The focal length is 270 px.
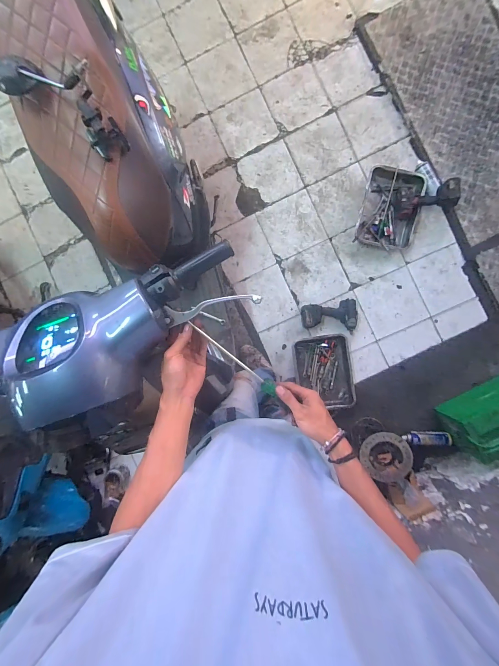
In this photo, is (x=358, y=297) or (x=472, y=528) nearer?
(x=472, y=528)

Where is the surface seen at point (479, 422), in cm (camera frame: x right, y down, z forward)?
(102.8, 40.2, 121.8)

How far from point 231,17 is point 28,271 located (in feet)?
5.923

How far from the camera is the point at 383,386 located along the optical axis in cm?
148.8

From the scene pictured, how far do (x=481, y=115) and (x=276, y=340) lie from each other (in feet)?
5.154

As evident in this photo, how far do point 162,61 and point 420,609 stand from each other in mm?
2235

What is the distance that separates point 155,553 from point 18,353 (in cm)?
38.1

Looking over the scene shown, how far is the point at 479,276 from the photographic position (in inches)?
56.15

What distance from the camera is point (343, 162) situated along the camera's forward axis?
1.453 metres

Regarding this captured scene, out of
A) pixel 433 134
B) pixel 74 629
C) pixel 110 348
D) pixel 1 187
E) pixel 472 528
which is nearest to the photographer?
pixel 74 629

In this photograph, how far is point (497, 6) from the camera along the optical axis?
4.532 feet

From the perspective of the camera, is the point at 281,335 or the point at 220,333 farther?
the point at 281,335

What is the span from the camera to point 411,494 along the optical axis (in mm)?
1288

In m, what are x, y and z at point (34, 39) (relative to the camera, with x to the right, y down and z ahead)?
(-0.532, -0.726, 0.675)

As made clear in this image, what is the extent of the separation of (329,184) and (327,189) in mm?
29

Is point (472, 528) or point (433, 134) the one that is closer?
point (472, 528)

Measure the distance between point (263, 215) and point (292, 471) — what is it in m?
1.352

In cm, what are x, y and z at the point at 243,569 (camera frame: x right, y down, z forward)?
(-0.6, 23.4, 26.9)

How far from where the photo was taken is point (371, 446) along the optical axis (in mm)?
1220

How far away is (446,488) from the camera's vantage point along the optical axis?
4.236 feet

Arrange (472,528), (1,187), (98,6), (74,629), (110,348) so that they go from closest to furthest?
(74,629) < (110,348) < (98,6) < (472,528) < (1,187)

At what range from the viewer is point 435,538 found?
3.555ft

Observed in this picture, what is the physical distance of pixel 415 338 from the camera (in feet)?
4.764
